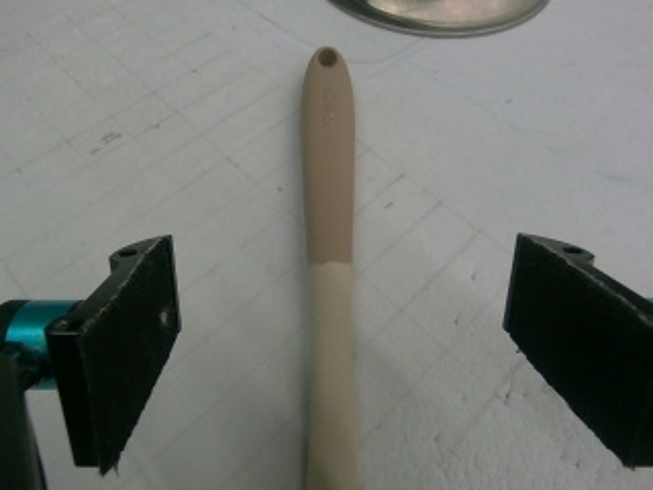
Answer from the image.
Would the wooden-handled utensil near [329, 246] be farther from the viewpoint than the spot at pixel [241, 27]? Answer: Nope.
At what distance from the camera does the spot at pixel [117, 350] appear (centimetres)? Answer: 7.0
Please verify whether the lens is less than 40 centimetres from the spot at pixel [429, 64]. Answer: Yep.
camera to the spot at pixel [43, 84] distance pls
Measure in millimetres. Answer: 211
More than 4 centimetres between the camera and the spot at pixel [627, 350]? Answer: Yep.
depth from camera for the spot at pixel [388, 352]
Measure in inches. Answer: 5.9
